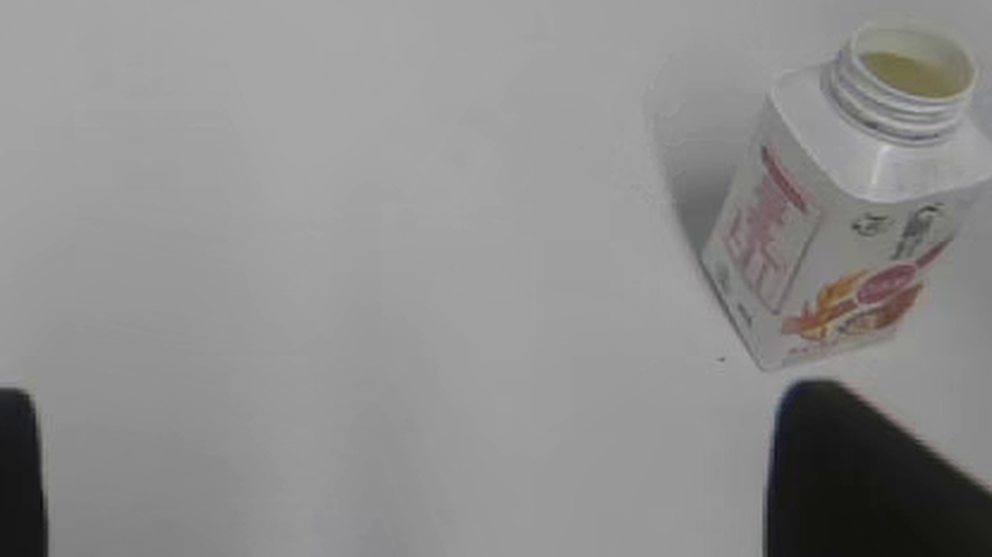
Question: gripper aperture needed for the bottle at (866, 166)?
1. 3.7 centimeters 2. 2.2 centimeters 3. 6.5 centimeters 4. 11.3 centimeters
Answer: 3.

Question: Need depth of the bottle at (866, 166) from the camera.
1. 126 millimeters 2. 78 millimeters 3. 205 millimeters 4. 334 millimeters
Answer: 4.

